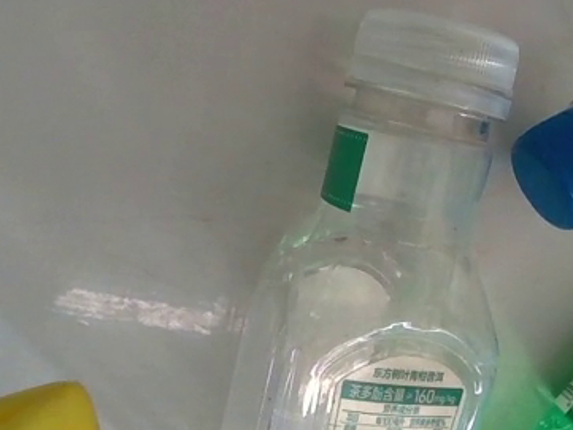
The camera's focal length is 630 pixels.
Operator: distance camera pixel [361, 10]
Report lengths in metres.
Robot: ~0.170 metres
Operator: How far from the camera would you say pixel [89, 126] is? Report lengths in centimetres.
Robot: ~16.6 centimetres
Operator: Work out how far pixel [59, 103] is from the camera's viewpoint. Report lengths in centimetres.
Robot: ~16.4 centimetres
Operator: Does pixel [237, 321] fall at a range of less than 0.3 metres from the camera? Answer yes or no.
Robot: Yes
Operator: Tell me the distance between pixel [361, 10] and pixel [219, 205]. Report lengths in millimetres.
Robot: ~67 millimetres
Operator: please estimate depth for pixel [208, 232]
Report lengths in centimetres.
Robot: ~18.0 centimetres
